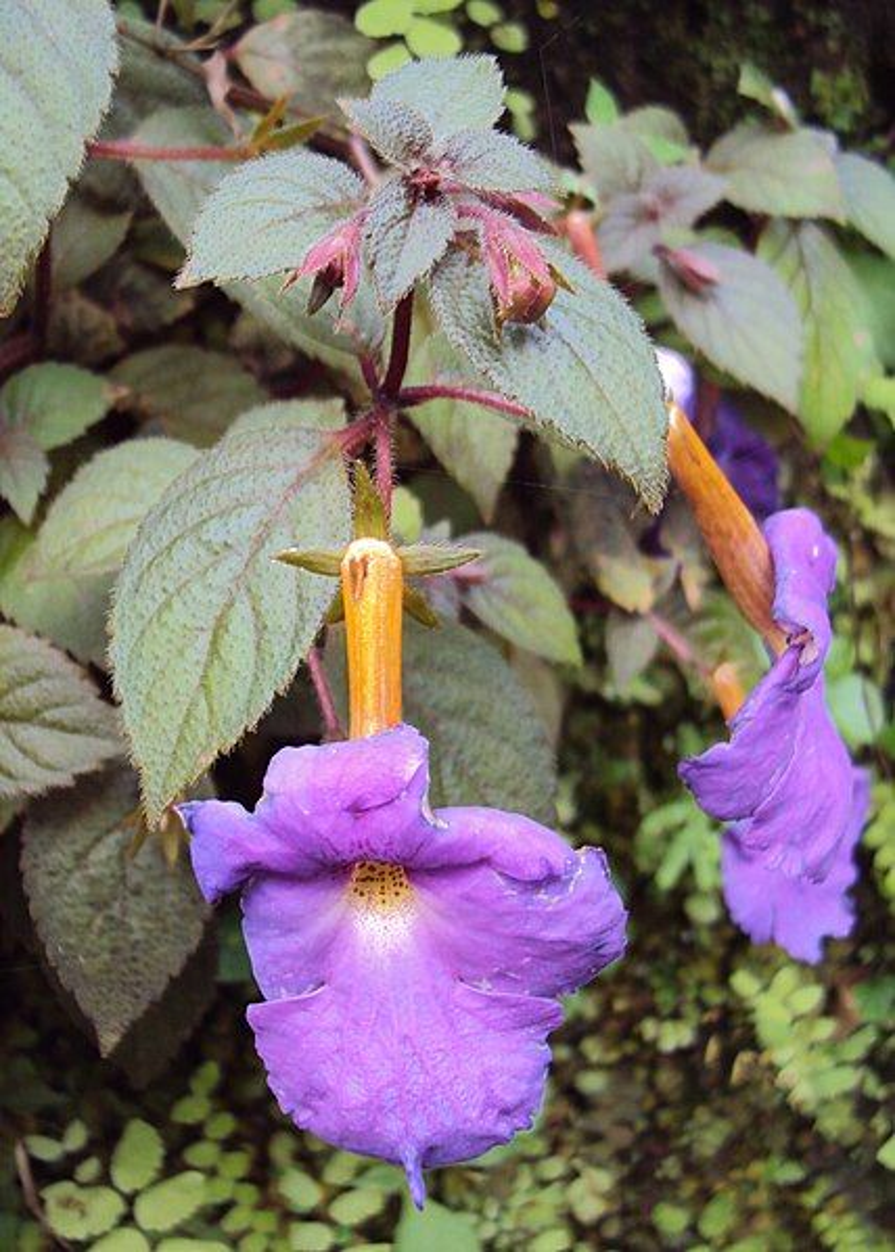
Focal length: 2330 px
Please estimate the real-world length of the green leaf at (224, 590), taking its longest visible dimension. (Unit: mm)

48

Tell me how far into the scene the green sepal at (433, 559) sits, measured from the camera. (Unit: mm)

250

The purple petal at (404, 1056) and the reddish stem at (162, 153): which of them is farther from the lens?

reddish stem

